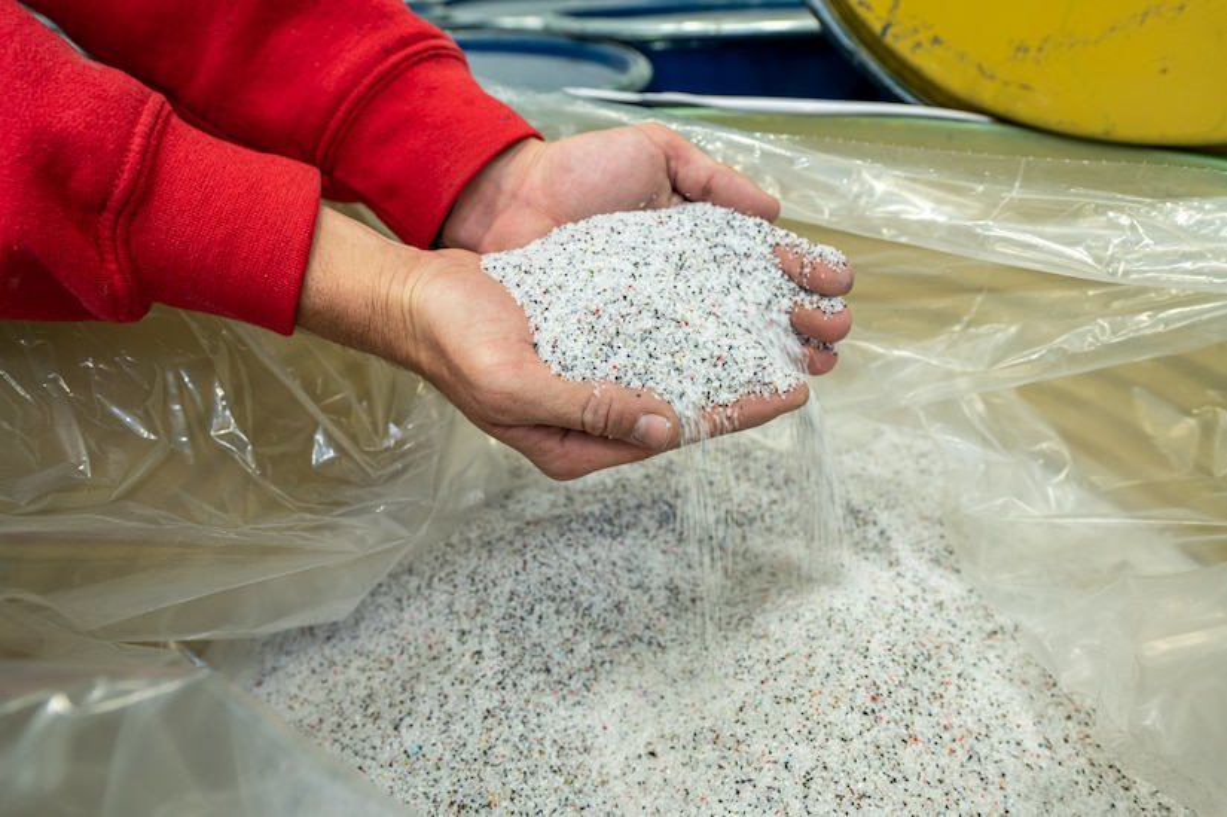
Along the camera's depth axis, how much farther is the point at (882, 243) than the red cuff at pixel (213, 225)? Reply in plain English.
14.6 cm.
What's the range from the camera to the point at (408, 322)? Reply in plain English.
Roughly 39.8 cm.
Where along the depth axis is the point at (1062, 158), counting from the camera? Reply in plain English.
Depth: 51.2 cm.
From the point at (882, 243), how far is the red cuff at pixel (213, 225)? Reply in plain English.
About 31.6 cm apart.
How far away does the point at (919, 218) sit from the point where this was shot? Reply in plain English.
Somewhere near 48.9 cm.
